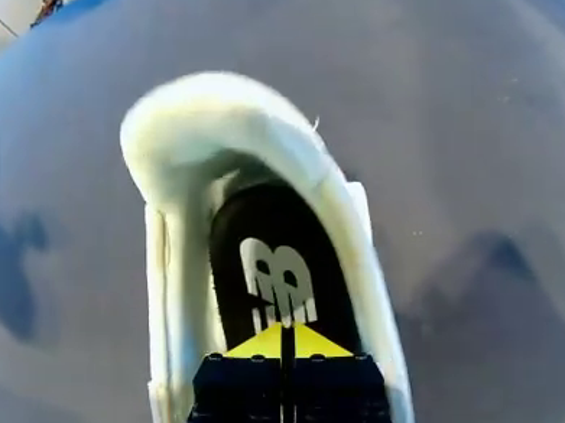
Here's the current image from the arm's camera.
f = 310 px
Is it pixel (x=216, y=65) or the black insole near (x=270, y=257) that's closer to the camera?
The black insole near (x=270, y=257).
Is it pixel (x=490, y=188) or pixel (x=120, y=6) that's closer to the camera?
Pixel (x=490, y=188).
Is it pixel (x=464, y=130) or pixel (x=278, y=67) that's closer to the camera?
Pixel (x=464, y=130).
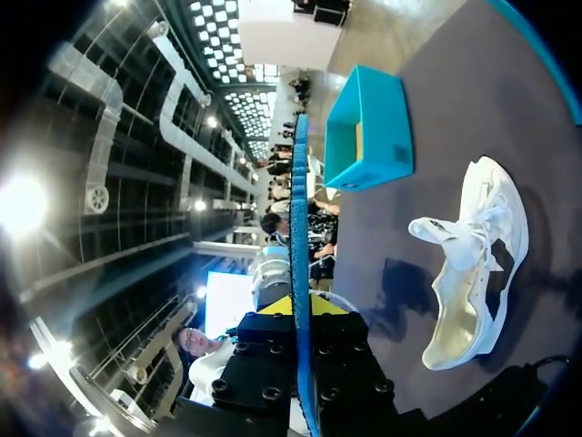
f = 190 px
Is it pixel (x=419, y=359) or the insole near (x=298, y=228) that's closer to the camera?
The insole near (x=298, y=228).
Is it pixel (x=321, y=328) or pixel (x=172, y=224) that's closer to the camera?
Pixel (x=321, y=328).
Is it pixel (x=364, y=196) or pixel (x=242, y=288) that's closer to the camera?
Pixel (x=364, y=196).
